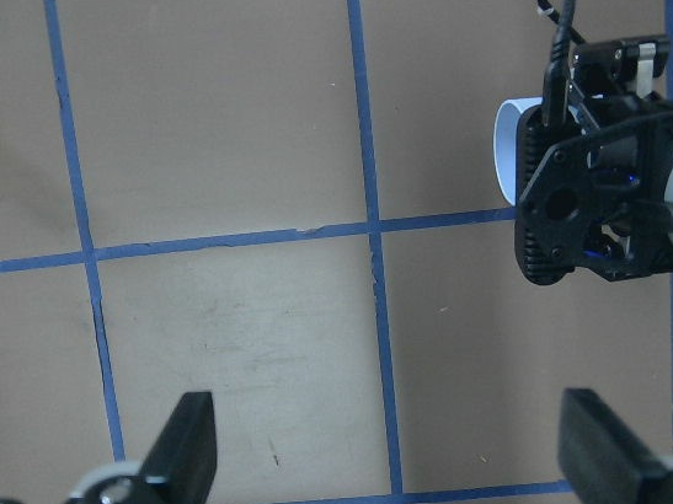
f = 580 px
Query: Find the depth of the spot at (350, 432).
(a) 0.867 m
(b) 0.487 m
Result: (b)
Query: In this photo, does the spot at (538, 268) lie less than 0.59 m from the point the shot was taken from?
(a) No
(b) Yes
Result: (b)
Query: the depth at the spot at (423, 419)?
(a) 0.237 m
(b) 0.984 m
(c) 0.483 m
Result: (c)
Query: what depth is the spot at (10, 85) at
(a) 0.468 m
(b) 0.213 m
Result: (a)
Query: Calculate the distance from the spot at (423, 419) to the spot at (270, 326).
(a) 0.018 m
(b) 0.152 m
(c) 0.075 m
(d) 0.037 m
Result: (b)
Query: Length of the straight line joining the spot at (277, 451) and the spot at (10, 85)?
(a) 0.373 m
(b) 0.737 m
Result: (a)
